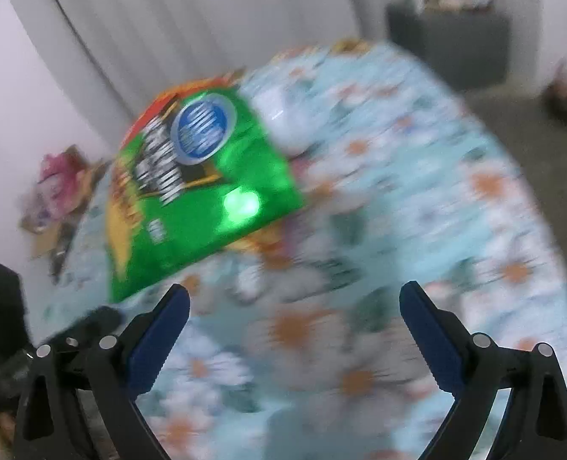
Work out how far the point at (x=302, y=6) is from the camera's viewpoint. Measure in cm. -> That's 80.2 centimeters.
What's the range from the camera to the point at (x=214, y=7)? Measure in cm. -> It's roughly 81.1 centimeters from the lens.
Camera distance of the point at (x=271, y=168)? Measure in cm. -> 20.6 centimeters or so.
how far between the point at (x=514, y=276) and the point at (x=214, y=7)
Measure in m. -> Somewhere around 1.295 meters.
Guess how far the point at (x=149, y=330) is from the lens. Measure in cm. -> Depth: 7.3 centimeters.
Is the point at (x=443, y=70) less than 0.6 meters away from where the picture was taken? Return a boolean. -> false
